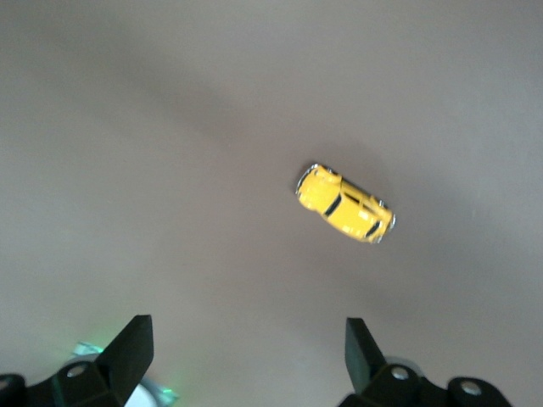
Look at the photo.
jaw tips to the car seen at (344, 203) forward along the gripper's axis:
7.0 inches
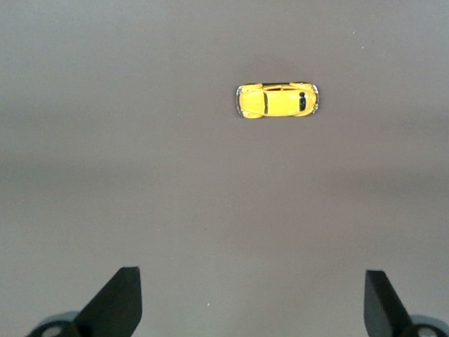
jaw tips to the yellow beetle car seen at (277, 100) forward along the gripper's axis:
14.0 inches
